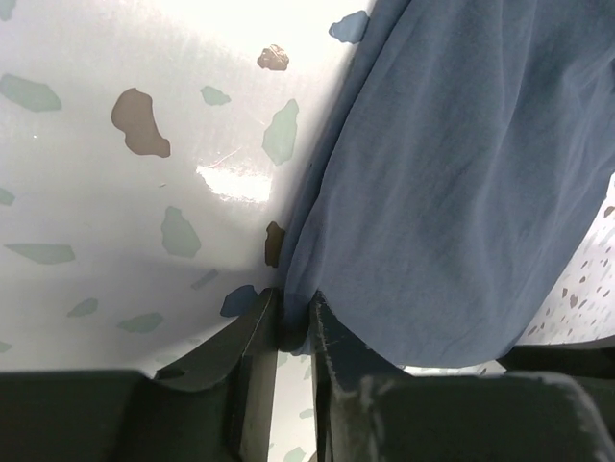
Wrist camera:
Operator: Work out whether the point at 252,137 or the point at 29,132 is the more distant one. Reply in plain English.
Robot: The farther one is the point at 252,137.
Operator: the depth at the point at 61,82 (cm)? A rough figure will do. Reply in plain English.
Robot: The point at 61,82 sits about 9 centimeters away.
Operator: Quick one: how much further out is the point at 581,201 than the point at 206,251 (cm)? A rough figure will do. Reply in plain English.
Robot: The gap is 12 centimeters.
